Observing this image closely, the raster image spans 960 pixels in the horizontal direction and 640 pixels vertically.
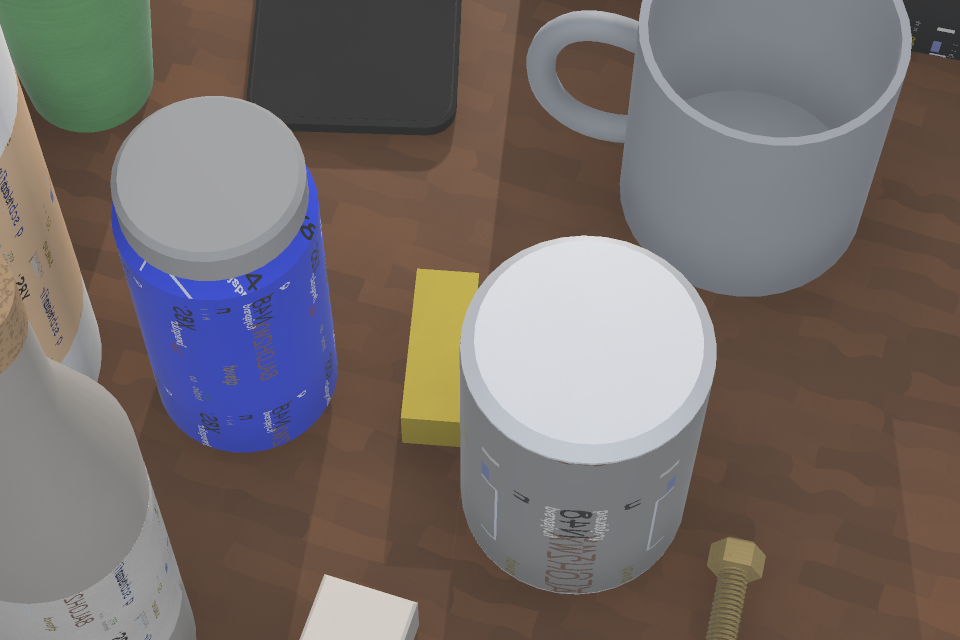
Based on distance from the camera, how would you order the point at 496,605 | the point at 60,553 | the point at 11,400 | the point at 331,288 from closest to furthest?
1. the point at 11,400
2. the point at 60,553
3. the point at 496,605
4. the point at 331,288

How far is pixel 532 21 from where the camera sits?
80.1 cm

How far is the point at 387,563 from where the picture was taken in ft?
2.291

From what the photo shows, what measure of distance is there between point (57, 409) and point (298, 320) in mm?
135

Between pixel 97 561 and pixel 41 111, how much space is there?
0.260 meters

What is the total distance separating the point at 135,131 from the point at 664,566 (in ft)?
0.733

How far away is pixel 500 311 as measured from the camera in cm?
61.7

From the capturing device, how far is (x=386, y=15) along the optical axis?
792mm

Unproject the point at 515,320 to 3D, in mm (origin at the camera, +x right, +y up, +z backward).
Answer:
(10, 0, -616)

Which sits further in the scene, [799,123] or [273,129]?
[799,123]

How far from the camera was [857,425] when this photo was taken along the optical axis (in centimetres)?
72.3

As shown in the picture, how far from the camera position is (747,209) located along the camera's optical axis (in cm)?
69.5

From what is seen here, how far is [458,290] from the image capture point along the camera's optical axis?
2.377ft

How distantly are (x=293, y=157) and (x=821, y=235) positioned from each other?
19.8 centimetres

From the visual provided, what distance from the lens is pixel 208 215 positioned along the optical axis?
0.608 meters

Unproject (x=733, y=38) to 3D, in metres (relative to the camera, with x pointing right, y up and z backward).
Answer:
(0.089, 0.099, -0.753)

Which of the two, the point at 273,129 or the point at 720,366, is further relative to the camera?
the point at 720,366
